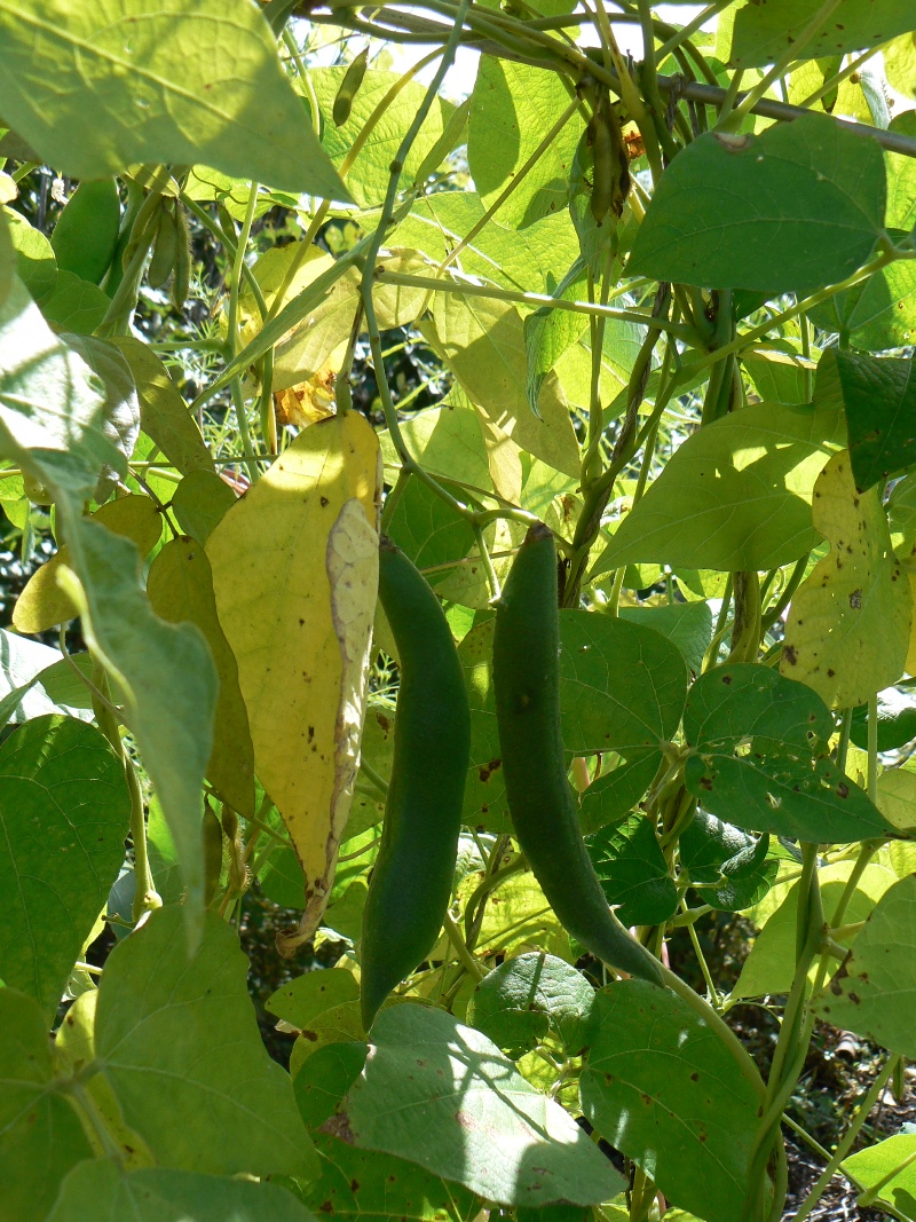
What's the z-distance of the spot at pixel (126, 617) from the camera?
Answer: 0.317 m.
what is the distance from camera to the spot at pixel (692, 843) minus the distance to the yellow leaf near (306, 628)
Answer: 0.159 m.
How far is it from the yellow leaf near (306, 628) over to the green bean pod near (416, 787)?
Answer: 0.053 m.
Camera distance of the green bean pod near (416, 787)?
Answer: 0.441 m.
Please identify which of the spot at pixel (258, 93) and the spot at pixel (630, 764) is nearest the camera.
Answer: The spot at pixel (258, 93).
Tell me how far it is between the spot at pixel (126, 617) and the spot at pixel (692, 843).
Answer: 0.313 m.
I'm wondering how far the spot at pixel (630, 764) is from the spot at pixel (258, 93).
Answer: 0.264 m.
